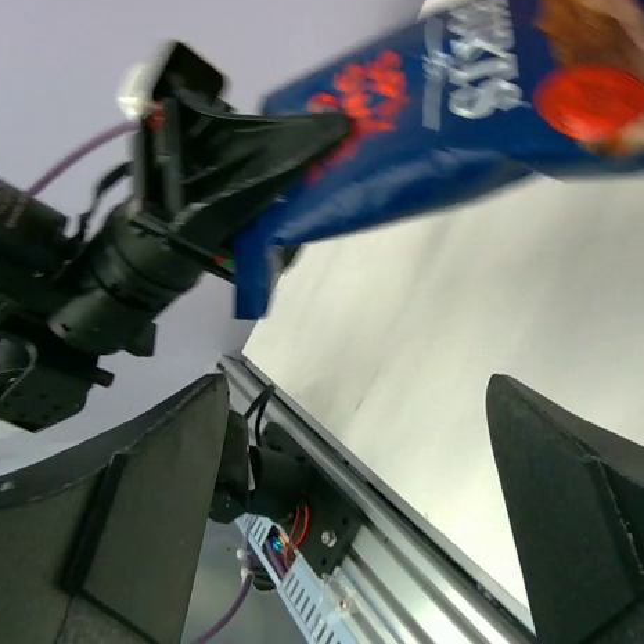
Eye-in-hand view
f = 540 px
- The gripper must shift which way to line up with the bag located at (551, 76), left or right? Format: JSON
- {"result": "right"}
- Along the approach axis only, how far from the fingertips to the bag located at (551, 76) (mm)? Format: JSON
- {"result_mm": 86}
